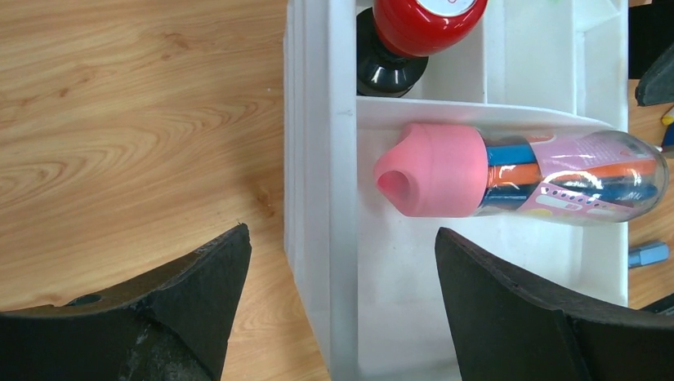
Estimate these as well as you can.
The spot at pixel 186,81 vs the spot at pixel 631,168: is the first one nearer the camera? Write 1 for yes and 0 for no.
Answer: 0
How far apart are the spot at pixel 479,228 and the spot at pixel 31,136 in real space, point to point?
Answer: 388 millimeters.
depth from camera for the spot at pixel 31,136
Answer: 326 millimeters.
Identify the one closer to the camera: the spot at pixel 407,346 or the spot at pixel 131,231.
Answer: The spot at pixel 407,346.
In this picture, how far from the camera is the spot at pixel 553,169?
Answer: 150 millimeters.
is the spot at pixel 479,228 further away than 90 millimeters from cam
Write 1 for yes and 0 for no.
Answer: 1
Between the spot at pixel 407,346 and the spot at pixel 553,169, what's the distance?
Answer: 103 millimeters.
